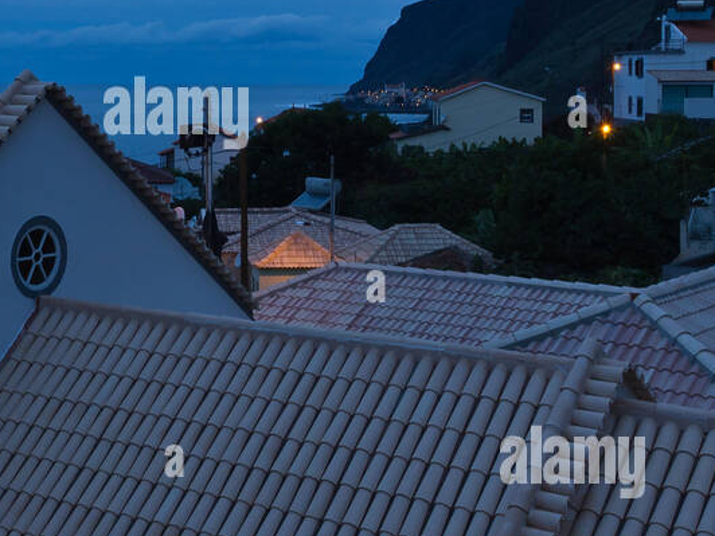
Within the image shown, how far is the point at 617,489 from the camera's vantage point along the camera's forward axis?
9644mm

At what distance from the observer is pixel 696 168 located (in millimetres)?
56100

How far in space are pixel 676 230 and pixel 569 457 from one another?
39768mm

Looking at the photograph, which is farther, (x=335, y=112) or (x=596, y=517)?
(x=335, y=112)

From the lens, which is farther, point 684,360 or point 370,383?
point 684,360

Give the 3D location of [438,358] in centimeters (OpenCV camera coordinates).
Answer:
(65, 73, 1101)

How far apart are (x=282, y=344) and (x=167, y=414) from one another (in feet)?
3.90

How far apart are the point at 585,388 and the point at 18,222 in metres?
5.56

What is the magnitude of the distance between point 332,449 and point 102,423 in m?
2.17

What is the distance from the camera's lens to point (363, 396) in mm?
10894

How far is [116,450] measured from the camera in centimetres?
1105

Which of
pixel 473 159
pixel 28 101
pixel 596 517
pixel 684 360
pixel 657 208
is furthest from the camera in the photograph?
pixel 473 159

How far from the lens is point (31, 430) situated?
1153 cm

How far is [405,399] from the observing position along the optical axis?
10742 mm

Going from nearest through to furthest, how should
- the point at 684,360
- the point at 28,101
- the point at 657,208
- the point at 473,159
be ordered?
1. the point at 28,101
2. the point at 684,360
3. the point at 657,208
4. the point at 473,159

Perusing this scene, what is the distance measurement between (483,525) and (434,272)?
47.2 feet

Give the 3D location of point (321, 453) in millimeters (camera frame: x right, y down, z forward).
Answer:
(-291, 1450, 10513)

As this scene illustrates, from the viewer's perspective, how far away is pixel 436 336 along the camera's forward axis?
2105cm

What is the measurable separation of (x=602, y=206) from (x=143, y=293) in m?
33.6

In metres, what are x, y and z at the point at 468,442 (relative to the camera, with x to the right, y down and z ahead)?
(0.81, 1.31, 10.24)

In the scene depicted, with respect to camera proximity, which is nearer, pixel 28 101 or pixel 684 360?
pixel 28 101

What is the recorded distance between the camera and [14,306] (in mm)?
12434

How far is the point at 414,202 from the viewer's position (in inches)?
2397
